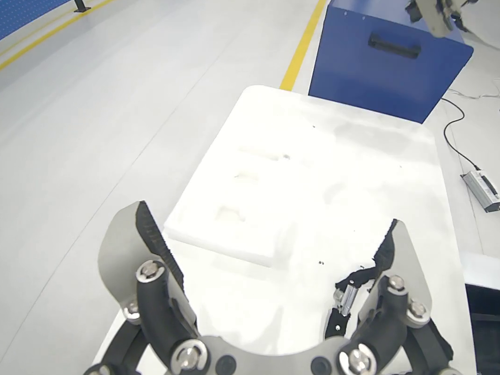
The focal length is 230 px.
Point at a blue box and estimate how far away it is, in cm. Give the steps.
Pixel: (380, 62)
Endpoints: (323, 29), (464, 64)
Apparent size = √((464 − 323)² + (64 − 29)²) = 145 px
True size ≈ 40.6 cm
Distance from the camera = focal length × true size / apparent size = 230 × 40.6 / 145 = 64.4 cm
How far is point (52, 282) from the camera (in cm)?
89.4
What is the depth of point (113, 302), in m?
0.884
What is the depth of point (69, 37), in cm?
197.3
